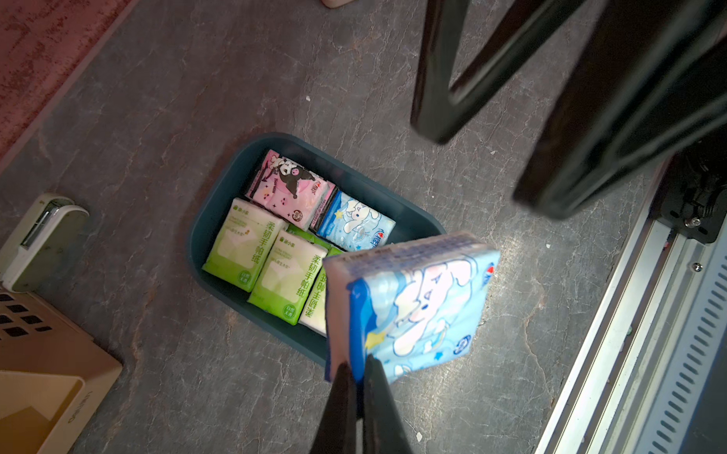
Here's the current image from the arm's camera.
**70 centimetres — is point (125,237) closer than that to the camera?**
Yes.

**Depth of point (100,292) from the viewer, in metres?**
0.307 metres.

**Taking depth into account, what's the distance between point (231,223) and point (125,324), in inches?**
7.5 inches.

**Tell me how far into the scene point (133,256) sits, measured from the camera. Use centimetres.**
31.4 centimetres.

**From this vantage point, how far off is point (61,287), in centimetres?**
30.7 centimetres.

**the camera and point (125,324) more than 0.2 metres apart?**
Yes.

